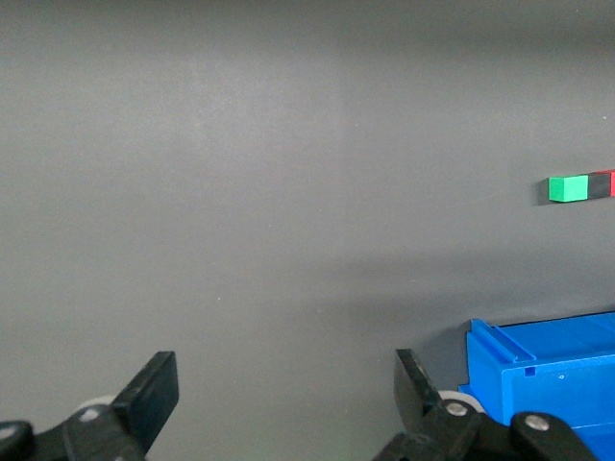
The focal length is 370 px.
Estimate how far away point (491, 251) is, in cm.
58.0
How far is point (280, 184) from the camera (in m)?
0.557
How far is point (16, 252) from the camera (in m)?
0.567
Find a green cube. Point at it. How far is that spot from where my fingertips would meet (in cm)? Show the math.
Where the fingertips would meet: pixel (287, 375), depth ≈ 16.4 cm
Green cube: pixel (564, 187), depth ≈ 52.9 cm
Forward = object depth - fingertip depth = 52.9 - 16.4 = 36.5 cm
Right of the fingertips ≈ 37.5 cm
Down from the fingertips ≈ -13.0 cm
Total distance = √(forward² + right² + down²) = √(36.5² + 37.5² + (-13.0)²) = 53.9 cm
